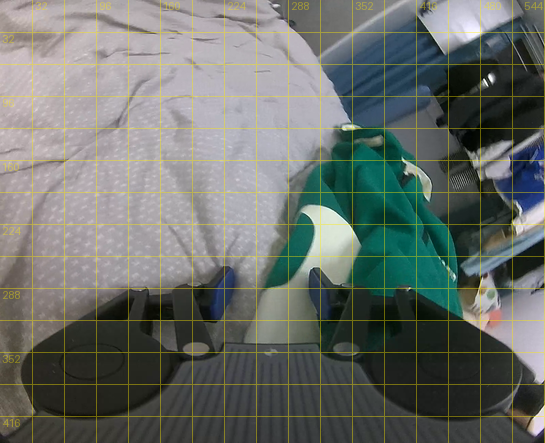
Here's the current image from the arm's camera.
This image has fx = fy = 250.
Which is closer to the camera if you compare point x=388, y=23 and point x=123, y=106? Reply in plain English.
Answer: Of point x=123, y=106 and point x=388, y=23, the one nearer the lens is point x=123, y=106.
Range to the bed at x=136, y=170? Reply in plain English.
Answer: The depth at the bed at x=136, y=170 is 15.8cm.
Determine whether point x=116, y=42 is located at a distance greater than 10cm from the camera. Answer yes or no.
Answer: Yes.
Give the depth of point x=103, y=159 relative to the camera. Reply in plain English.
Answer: Point x=103, y=159 sits 14.0cm from the camera.
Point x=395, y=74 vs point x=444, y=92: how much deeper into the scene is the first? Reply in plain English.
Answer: The extra depth of point x=395, y=74 over point x=444, y=92 is 29.7cm.
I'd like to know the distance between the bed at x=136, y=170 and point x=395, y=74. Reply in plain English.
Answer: The actual distance between the bed at x=136, y=170 and point x=395, y=74 is close to 220.3cm.
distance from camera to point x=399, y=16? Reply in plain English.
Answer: The depth at point x=399, y=16 is 107.4cm.
